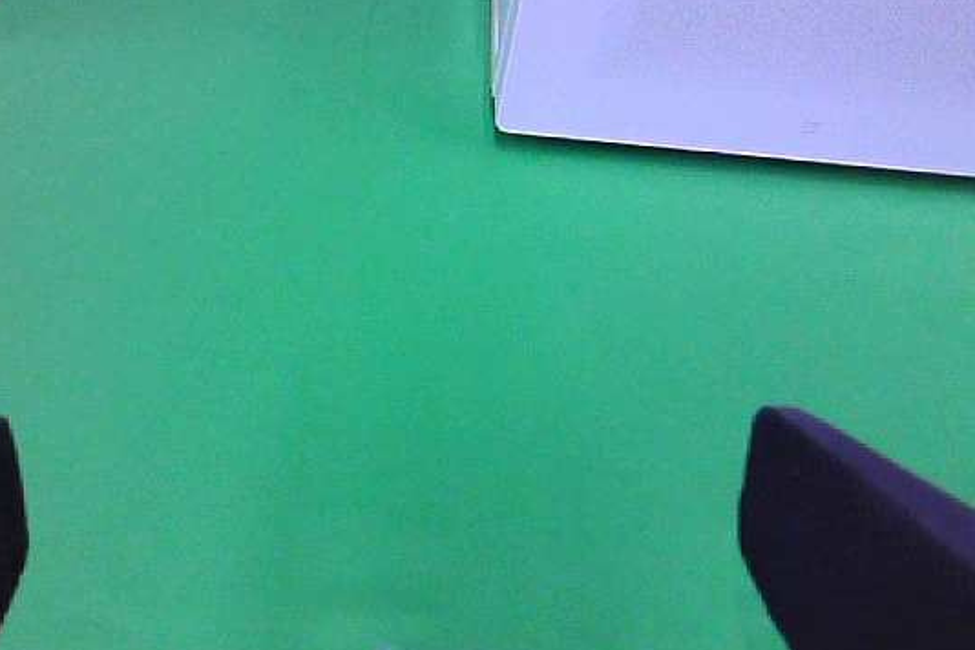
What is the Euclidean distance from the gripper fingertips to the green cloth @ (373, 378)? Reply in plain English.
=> Right now, the green cloth @ (373, 378) is 32.1 cm from the gripper tips.
